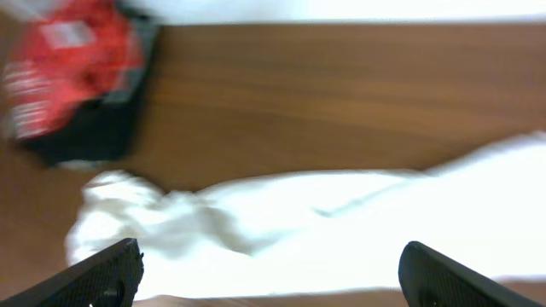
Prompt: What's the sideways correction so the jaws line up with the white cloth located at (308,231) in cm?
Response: Right: 4.2 cm.

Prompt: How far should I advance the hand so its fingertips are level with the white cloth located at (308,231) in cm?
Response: About 17.8 cm.

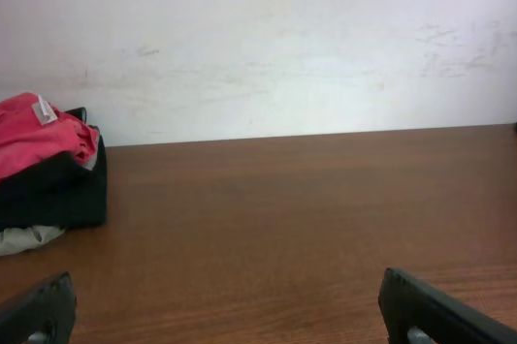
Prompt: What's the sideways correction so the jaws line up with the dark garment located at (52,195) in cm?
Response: Left: 21.5 cm.

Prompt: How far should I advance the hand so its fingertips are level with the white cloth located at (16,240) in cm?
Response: About 20.0 cm.

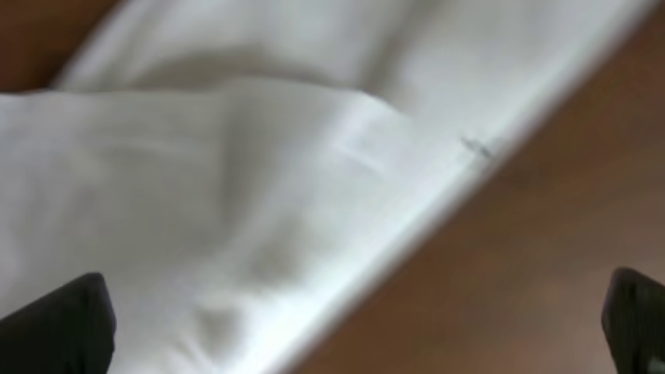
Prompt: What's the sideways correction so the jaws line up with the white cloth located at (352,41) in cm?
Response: Left: 0.3 cm.

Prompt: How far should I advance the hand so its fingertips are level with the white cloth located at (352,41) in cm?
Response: About 11.6 cm.

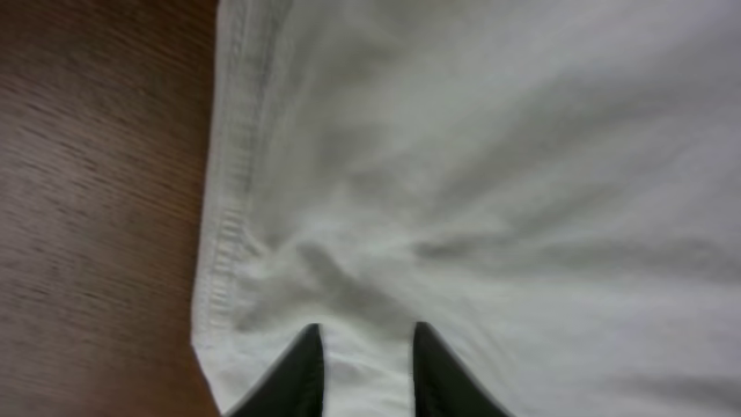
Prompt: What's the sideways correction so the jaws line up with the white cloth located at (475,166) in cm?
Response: Right: 3.1 cm.

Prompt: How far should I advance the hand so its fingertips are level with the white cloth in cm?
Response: About 3.3 cm.

